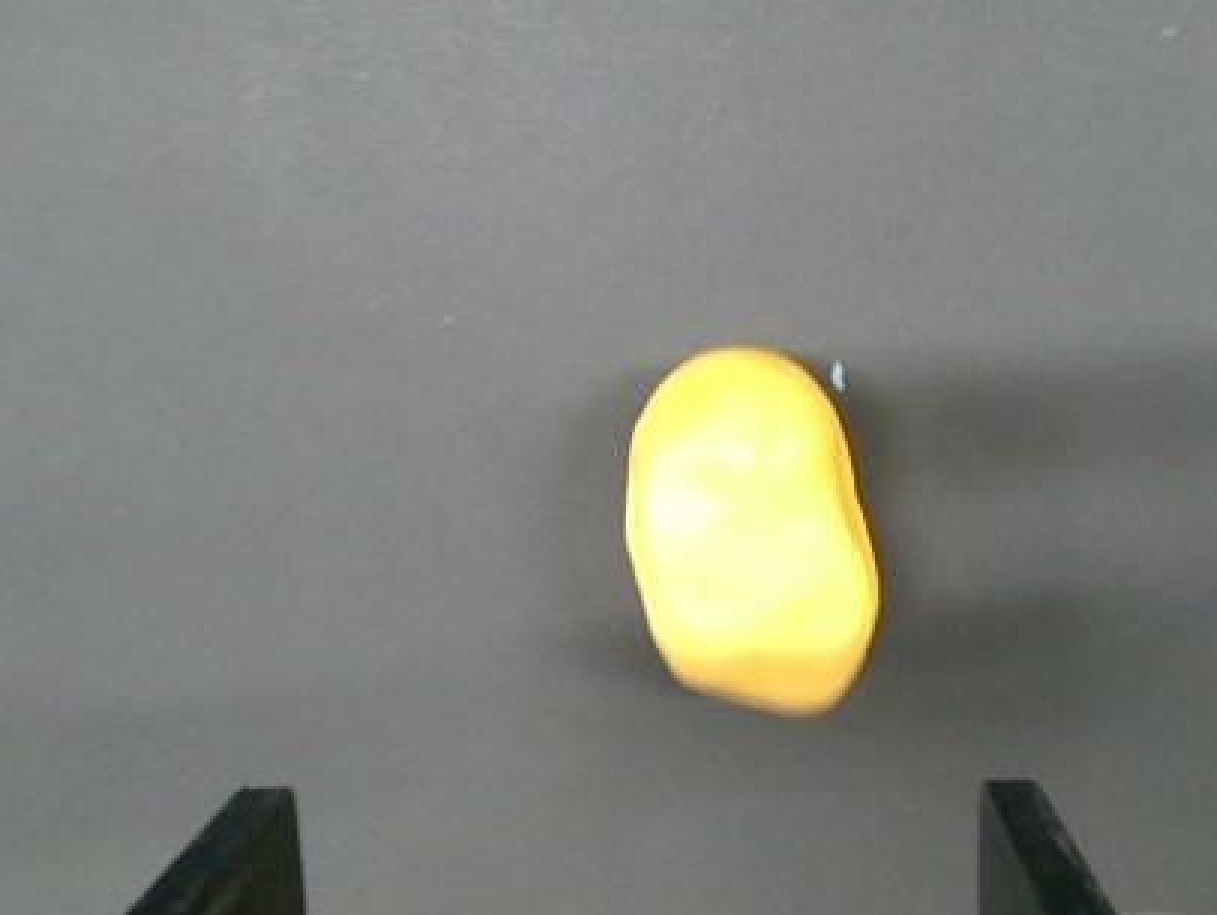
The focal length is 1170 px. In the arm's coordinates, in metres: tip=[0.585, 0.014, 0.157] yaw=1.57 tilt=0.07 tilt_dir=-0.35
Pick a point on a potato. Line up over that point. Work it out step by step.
Potato: at (753, 529)
Where the gripper would land: (684, 610)
Gap right in the picture ≈ 0.017 m
Gap up in the picture ≈ 0.020 m
Picture right, in the arm's axes = (cos(yaw), sin(yaw)) = (cos(1.57), sin(1.57)) = (0.001, 1.000)
Picture up, in the arm's axes = (-sin(yaw), cos(yaw)) = (-1.000, 0.001)
Move = gap right × picture right + gap up × picture up = 0.017 × (0.001, 1.000) + 0.020 × (-1.000, 0.001) = (-0.020, 0.017) m
Target = tip + move = (0.585, 0.014) + (-0.020, 0.017) = (0.565, 0.031) m
Distance to move = √((-0.020)² + 0.017²) = 0.026 m
Lined up to begin with (within 0.02 m)? 0.026 ≥ 0.02, so no
